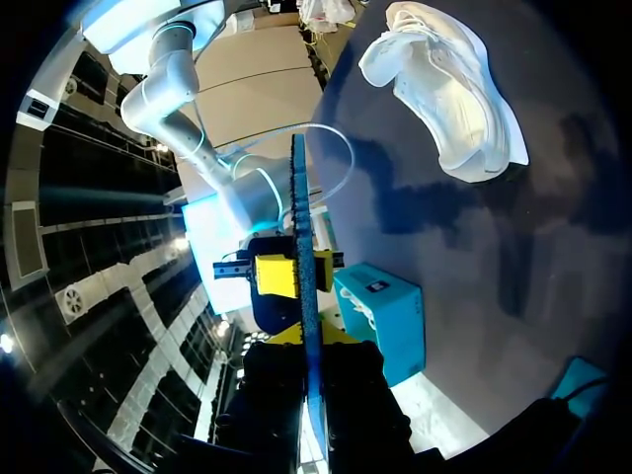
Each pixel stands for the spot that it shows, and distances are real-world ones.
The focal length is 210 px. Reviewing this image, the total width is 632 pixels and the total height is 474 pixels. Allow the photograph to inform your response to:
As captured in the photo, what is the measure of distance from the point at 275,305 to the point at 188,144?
1.388ft

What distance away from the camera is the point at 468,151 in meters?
0.133

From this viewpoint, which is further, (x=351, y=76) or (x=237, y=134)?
(x=237, y=134)

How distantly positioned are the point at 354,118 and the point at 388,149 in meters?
0.169

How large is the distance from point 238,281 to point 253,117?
1686mm

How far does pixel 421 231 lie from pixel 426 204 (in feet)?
0.212

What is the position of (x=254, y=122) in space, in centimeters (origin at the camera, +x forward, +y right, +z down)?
(189.3, -63.5, -126.0)

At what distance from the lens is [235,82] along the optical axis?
171.7cm

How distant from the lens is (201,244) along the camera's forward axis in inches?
63.01

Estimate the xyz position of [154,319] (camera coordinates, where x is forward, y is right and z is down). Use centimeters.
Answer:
(384.9, -401.7, 195.1)

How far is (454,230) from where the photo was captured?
11.83 inches

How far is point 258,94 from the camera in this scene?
1822 millimetres

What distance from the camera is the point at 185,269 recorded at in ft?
18.874

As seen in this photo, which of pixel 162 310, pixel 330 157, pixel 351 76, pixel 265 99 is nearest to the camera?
pixel 351 76

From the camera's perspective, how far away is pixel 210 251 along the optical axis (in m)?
1.624

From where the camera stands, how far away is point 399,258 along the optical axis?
520 mm

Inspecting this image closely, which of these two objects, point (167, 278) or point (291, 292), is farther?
point (167, 278)

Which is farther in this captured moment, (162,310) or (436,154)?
(162,310)

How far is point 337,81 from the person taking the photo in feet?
1.566

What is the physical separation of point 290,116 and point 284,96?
271 mm

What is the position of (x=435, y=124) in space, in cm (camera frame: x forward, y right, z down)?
(18.0, 13.8, -13.3)

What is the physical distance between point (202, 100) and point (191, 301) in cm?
592.3

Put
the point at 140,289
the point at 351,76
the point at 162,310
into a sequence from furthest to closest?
the point at 162,310
the point at 140,289
the point at 351,76
